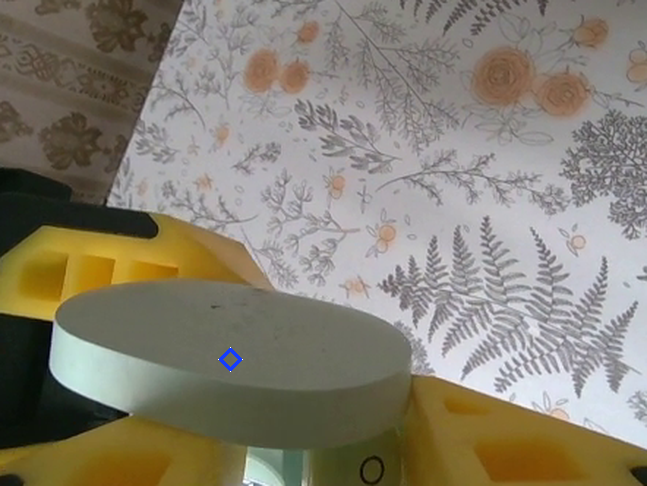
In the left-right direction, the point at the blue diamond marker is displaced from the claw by 13 mm left.
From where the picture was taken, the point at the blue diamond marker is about 78 mm away.
